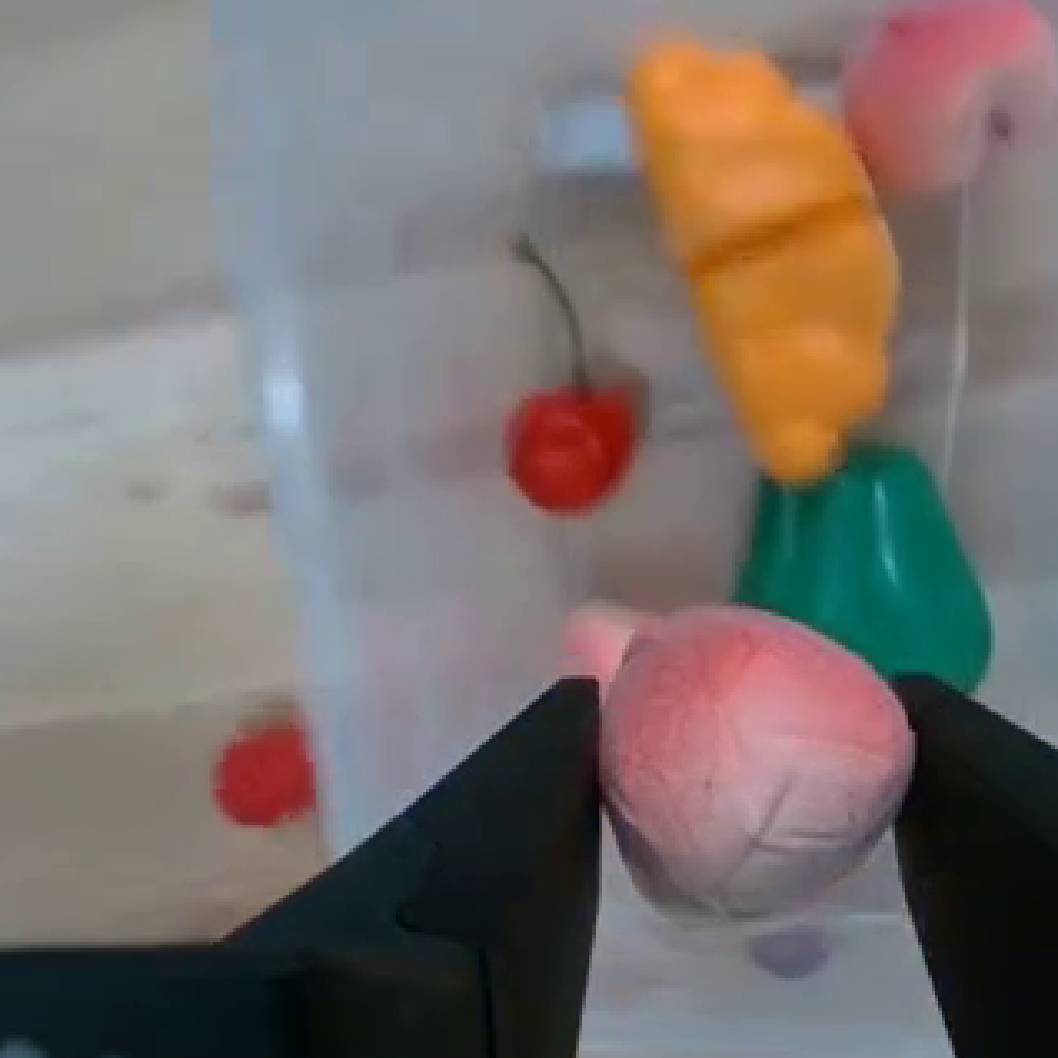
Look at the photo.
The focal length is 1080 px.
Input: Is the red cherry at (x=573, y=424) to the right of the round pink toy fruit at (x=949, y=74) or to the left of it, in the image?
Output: left
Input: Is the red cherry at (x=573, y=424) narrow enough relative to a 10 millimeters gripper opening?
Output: Nope
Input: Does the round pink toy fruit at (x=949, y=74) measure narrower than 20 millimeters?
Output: Nope
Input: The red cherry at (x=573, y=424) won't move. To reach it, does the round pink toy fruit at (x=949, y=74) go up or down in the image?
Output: down
